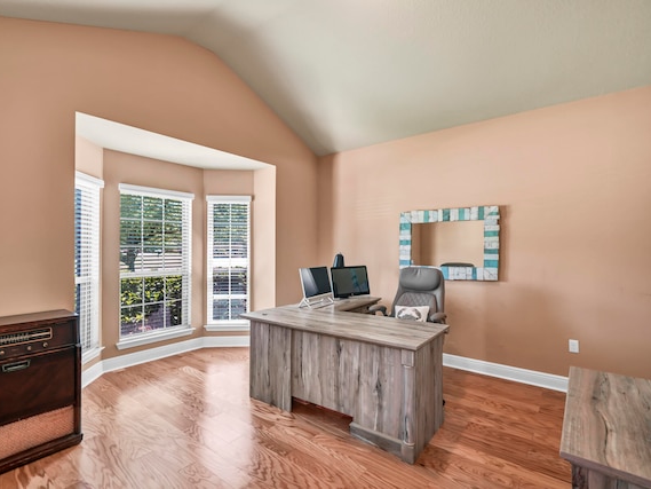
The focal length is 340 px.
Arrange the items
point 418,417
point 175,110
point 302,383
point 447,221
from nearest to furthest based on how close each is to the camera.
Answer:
1. point 418,417
2. point 302,383
3. point 175,110
4. point 447,221

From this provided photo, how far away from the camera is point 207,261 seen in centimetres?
440

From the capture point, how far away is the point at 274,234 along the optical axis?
4.28m

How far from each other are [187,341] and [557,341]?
4088mm

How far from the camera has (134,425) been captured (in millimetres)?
2461

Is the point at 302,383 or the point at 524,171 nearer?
the point at 302,383

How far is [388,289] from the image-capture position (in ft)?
14.1

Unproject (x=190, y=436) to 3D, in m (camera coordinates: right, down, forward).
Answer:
(-0.95, 1.35, 2.33)

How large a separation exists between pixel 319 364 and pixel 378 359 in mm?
507

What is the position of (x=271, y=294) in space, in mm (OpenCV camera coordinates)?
(-693, 646, 4292)

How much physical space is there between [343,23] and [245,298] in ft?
10.9

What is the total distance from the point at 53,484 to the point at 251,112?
3.64m

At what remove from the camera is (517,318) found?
3.44 metres

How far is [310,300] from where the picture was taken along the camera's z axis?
3192 millimetres

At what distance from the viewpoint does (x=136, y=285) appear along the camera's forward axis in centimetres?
384

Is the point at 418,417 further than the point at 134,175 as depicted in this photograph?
No

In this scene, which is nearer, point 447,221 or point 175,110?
point 175,110

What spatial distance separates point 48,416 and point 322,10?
3.59m

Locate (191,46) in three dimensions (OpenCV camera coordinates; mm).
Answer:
(-1342, -1979, 3323)

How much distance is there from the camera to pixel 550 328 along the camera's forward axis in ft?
10.8

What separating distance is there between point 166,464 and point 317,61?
139 inches

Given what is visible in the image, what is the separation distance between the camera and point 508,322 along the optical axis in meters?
3.49

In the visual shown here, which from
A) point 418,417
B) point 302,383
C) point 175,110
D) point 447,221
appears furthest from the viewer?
point 447,221
